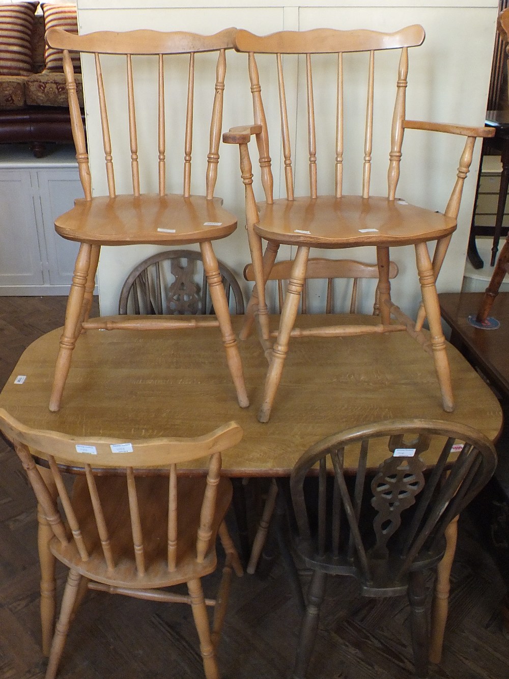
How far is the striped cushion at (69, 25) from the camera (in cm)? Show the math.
Edge pixels: (59, 4), (61, 71)
Real size ~ 35.1 cm
Apparent size = sqrt((61 - 59)**2 + (71 - 4)**2) = 67 px
Focal length ~ 560 px
Depth = focal length * real size / apparent size = 560 * 35.1 / 67 = 293.4 cm
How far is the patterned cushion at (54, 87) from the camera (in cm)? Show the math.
Edge pixels: (24, 88), (82, 90)
Real size ~ 29.6 cm
Apparent size = sqrt((82 - 24)**2 + (90 - 88)**2) = 58 px
Depth = focal length * real size / apparent size = 560 * 29.6 / 58 = 285.8 cm
